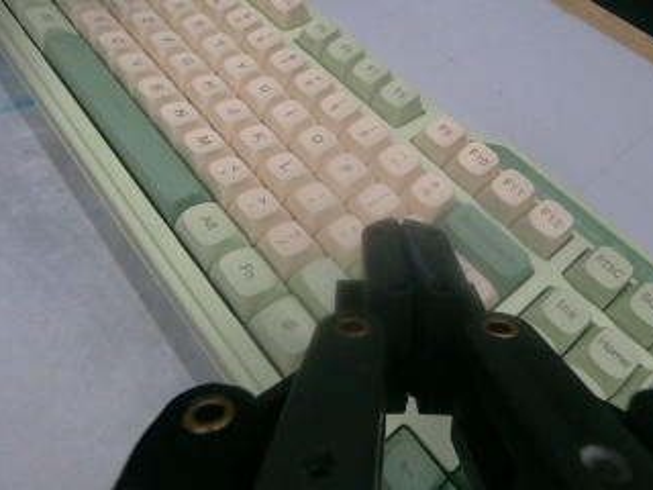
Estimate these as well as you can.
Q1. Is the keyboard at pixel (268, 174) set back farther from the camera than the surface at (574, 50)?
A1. No

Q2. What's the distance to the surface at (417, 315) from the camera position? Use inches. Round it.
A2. 3 inches

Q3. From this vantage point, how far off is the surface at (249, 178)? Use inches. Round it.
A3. 7 inches

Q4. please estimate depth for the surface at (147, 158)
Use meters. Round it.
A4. 0.17 meters

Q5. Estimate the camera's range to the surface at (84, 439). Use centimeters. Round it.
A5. 14 centimeters

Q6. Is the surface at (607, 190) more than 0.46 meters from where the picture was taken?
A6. No

